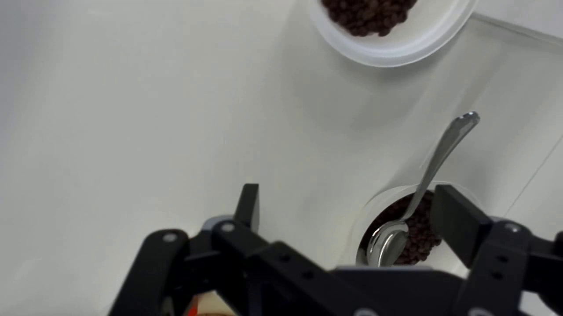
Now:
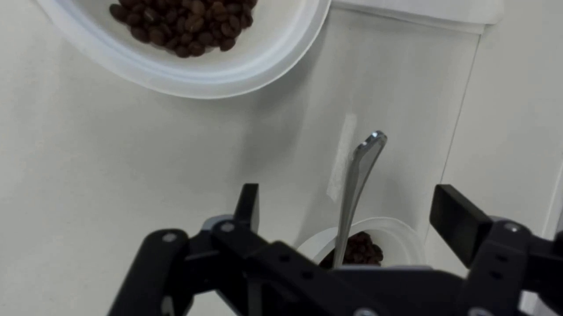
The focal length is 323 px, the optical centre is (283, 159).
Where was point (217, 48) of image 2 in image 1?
[376, 33]
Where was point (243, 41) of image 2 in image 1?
[396, 32]
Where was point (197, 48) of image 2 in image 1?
[364, 31]
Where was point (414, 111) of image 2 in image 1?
[519, 118]
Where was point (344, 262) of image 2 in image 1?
[416, 213]
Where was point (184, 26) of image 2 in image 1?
[362, 15]
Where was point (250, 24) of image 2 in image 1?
[403, 21]
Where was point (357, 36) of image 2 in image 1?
[485, 43]
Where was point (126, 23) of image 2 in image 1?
[328, 7]
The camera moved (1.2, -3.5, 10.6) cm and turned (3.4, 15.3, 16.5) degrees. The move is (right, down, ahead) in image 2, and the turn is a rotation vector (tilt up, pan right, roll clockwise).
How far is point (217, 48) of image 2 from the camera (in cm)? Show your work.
Same point in image 1: (376, 33)
Lens distortion: small
Without the rotation = (376, 33) rotated by (-3.4, -15.3, -16.5) degrees = (253, 49)
Shift in x = 253 - 217 = 36 px
Pixels from centre = 253 - 283 = -30 px
Depth = (focal length × move right - pixels from centre × move ahead) / shift = (323 × 1.2 - (-30) × 10.6) / 36 = (387.6 - (-318)) / 36 = 705.6 / 36 = 19.6 cm
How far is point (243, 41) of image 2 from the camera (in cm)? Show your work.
Same point in image 1: (396, 32)
Lens distortion: small
Without the rotation = (396, 32) rotated by (-3.4, -15.3, -16.5) degrees = (270, 45)
Shift in x = 270 - 243 = 27 px
Pixels from centre = 270 - 283 = -13 px
Depth = (focal length × move right - pixels from centre × move ahead) / shift = (323 × 1.2 - (-13) × 10.6) / 27 = (387.6 - (-137.8)) / 27 = 525.4 / 27 = 19.5 cm
